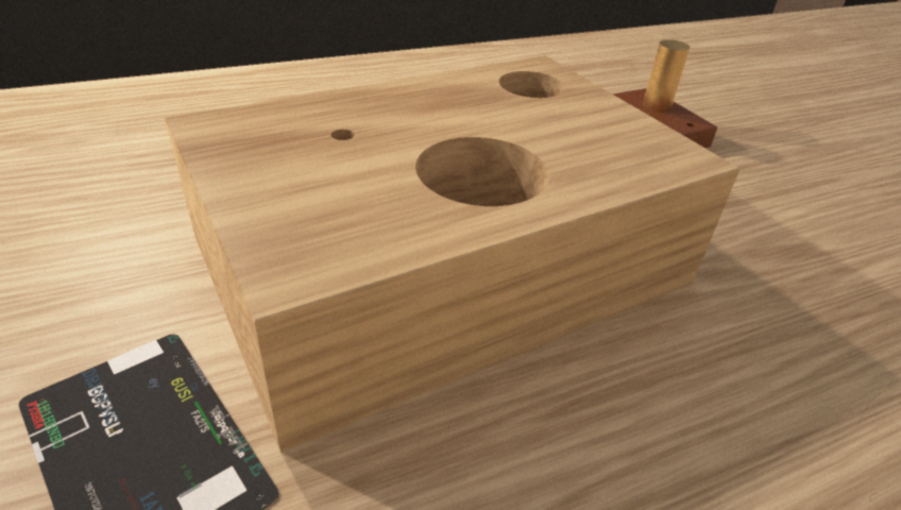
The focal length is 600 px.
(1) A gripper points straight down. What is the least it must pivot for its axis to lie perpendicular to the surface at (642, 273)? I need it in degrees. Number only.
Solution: 90
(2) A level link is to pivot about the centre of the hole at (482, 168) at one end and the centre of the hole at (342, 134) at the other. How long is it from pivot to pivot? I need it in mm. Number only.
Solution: 59
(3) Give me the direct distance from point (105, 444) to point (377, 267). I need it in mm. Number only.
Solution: 107
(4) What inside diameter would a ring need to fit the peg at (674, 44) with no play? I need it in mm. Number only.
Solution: 18
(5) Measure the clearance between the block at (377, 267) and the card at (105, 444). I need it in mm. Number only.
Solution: 7
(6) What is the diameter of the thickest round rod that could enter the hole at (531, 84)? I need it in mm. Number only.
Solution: 32
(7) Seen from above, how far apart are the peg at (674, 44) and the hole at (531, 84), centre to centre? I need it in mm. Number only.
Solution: 131
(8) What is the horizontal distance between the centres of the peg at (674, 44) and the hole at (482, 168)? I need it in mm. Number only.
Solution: 211
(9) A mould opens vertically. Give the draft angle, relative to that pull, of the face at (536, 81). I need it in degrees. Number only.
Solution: 0
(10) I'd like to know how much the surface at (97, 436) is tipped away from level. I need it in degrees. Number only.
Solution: 0
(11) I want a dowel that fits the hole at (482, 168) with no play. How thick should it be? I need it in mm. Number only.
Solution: 50
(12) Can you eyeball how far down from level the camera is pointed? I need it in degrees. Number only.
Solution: 39
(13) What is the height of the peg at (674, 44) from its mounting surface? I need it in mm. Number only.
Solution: 40
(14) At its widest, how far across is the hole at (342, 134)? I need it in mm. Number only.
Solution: 9
